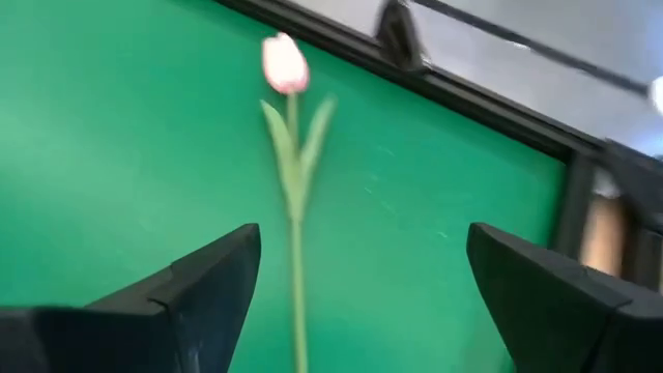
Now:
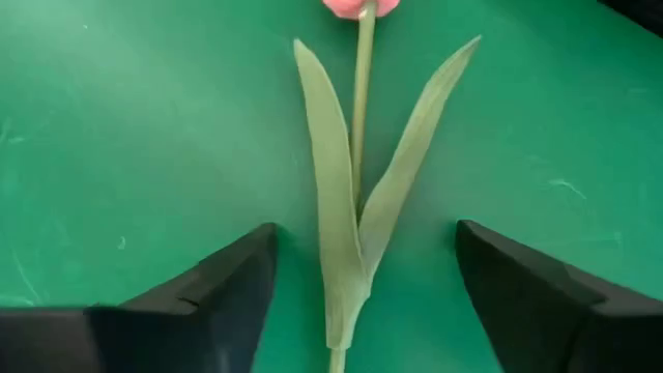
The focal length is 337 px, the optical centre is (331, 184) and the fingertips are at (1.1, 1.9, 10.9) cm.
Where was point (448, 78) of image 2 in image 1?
[326, 114]
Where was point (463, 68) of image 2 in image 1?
[332, 111]
